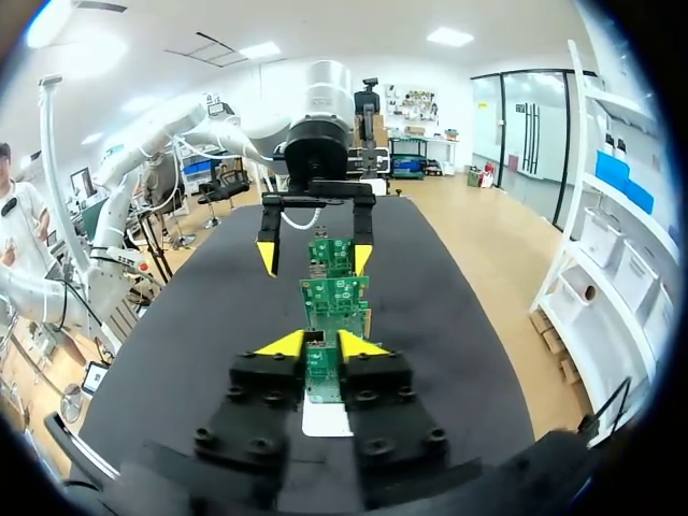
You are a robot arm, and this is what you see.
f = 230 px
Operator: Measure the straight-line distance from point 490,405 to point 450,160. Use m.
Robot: roughly 4.775 metres
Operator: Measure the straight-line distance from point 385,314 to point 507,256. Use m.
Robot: roughly 1.958 metres
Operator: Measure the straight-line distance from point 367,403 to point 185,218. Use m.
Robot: roughly 3.952 metres
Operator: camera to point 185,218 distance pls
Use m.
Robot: roughly 3.162 metres
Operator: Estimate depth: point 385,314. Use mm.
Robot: roughly 351 millimetres
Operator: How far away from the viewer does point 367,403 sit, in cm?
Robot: roughly 6.3 centimetres
